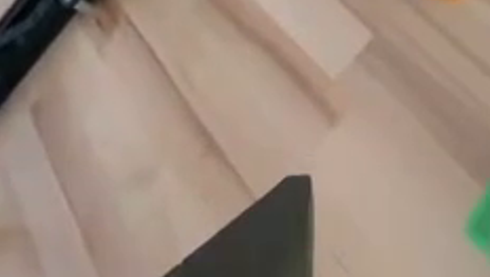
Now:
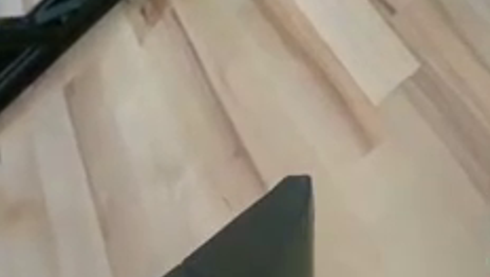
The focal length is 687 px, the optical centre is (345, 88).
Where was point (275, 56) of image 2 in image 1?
[232, 46]
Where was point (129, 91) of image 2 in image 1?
[95, 103]
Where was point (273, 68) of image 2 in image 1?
[232, 59]
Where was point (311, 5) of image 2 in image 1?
out of view
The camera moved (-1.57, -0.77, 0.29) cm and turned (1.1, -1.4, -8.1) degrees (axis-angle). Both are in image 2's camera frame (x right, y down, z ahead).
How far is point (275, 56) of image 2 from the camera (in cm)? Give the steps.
In image 1: (232, 46)
Lens distortion: small
With the camera's turn undone = (232, 46) rotated by (-1.1, 1.4, 8.1) degrees = (255, 45)
Shift in x = 255 − 275 = -20 px
Pixels from centre = 255 − 345 = -90 px
Depth = (focal length × move right − pixels from centre × move ahead) / shift = (687 × (-1.57) − (-90) × 0.29) / (-20) = (-1078.59 − (-26.1)) / (-20) = -1052.49 / (-20) = 52.6 cm
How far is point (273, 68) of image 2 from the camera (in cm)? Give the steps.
In image 1: (232, 59)
Lens distortion: small
With the camera's turn undone = (232, 59) rotated by (-1.1, 1.4, 8.1) degrees = (253, 58)
Shift in x = 253 − 273 = -20 px
Pixels from centre = 253 − 345 = -92 px
Depth = (focal length × move right − pixels from centre × move ahead) / shift = (687 × (-1.57) − (-92) × 0.29) / (-20) = (-1078.59 − (-26.68)) / (-20) = -1051.91 / (-20) = 52.6 cm
